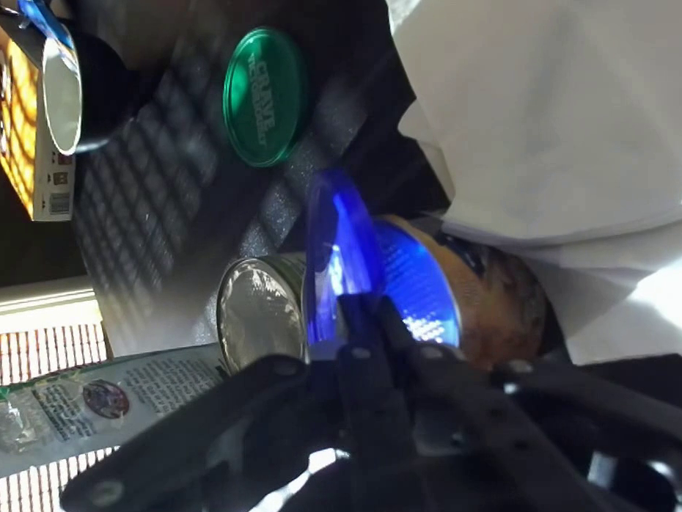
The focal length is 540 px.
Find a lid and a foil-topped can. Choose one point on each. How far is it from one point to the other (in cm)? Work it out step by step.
Lid: pixel (266, 74), depth ≈ 35.1 cm
Foil-topped can: pixel (259, 321), depth ≈ 29.4 cm
Difference in the image plane ≈ 15.6 cm
Depth difference = 35.1 - 29.4 = 5.7 cm
Straight-line distance = sqrt(difference in the image plane^2 + depth difference^2) = sqrt(15.6^2 + 5.7^2) = 16.6 cm
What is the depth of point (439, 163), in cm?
24.9
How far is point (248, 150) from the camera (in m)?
0.379
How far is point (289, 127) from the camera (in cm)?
33.9
